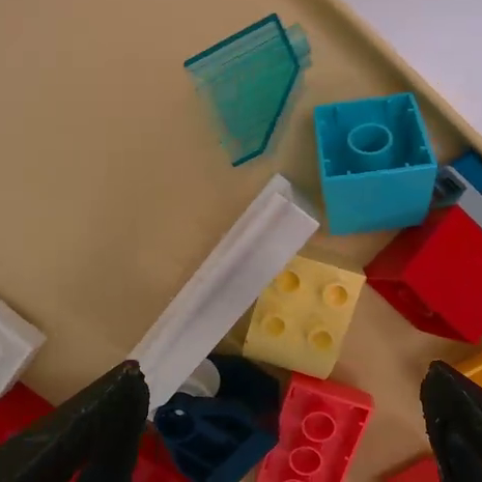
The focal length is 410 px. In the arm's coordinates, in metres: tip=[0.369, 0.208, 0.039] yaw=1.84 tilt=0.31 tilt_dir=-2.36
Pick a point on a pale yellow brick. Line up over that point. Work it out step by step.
Pale yellow brick: at (304, 315)
Spot straight below the gripper: (302, 316)
Gap right in the picture ≈ 0.001 m
Gap up in the picture ≈ 0.001 m
Picture right, in the arm's axes = (cos(yaw), sin(yaw)) = (cos(1.84), sin(1.84)) = (-0.266, 0.964)
Picture up, in the arm's axes = (-sin(yaw), cos(yaw)) = (-0.964, -0.266)
Move = gap right × picture right + gap up × picture up = 0.001 × (-0.266, 0.964) + 0.001 × (-0.964, -0.266) = (-0.001, 0.001) m
Target = tip + move = (0.369, 0.208) + (-0.001, 0.001) = (0.368, 0.209) m
Distance to move = √((-0.001)² + 0.001²) = 0.001 m
Already lined up (within 0.02 m)? 0.001 < 0.02, so yes
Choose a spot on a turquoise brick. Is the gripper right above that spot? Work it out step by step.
Turquoise brick: at (373, 161)
Spot straight below the gripper: (302, 316)
Gap right in the picture ≈ 0.021 m
Gap up in the picture ≈ 0.051 m
Picture right, in the arm's axes = (cos(yaw), sin(yaw)) = (cos(1.84), sin(1.84)) = (-0.266, 0.964)
Picture up, in the arm's axes = (-sin(yaw), cos(yaw)) = (-0.964, -0.266)
Move = gap right × picture right + gap up × picture up = 0.021 × (-0.266, 0.964) + 0.051 × (-0.964, -0.266) = (-0.055, 0.007) m
Target = tip + move = (0.369, 0.208) + (-0.055, 0.007) = (0.314, 0.215) m
Distance to move = √((-0.055)² + 0.007²) = 0.055 m
Lined up (within 0.02 m)? 0.055 ≥ 0.02, so no
